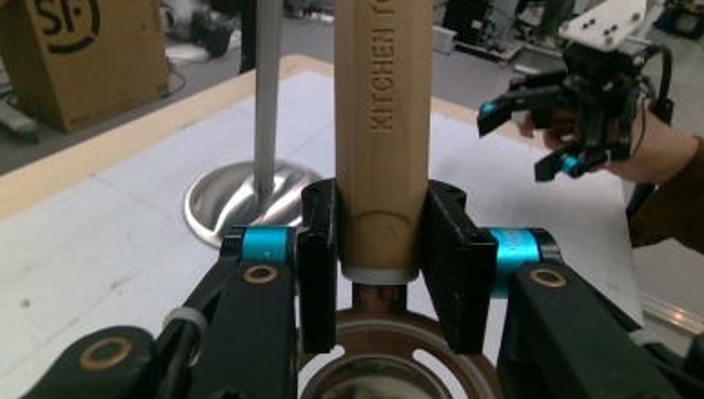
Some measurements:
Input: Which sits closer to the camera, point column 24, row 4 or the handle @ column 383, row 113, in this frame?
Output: The handle @ column 383, row 113.
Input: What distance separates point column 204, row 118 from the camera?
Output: About 49.5 centimetres.
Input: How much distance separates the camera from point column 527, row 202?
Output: About 46.0 centimetres.
